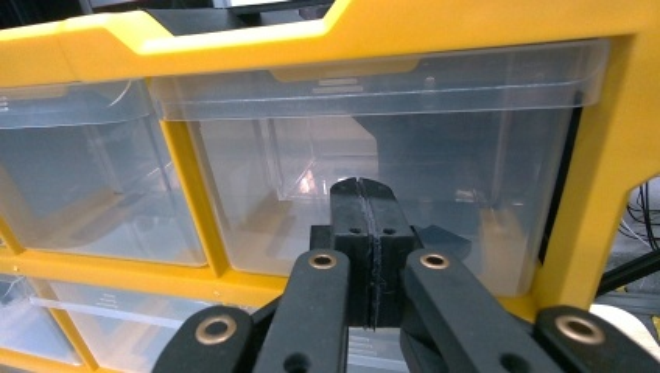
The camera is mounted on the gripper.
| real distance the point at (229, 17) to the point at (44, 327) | 21.7 centimeters |
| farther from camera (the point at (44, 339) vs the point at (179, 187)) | the point at (44, 339) |
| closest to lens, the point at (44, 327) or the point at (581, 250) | the point at (581, 250) |
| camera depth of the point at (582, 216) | 8.3 centimeters |
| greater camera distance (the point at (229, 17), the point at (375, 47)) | the point at (229, 17) |
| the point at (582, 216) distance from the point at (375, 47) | 6.5 centimeters |
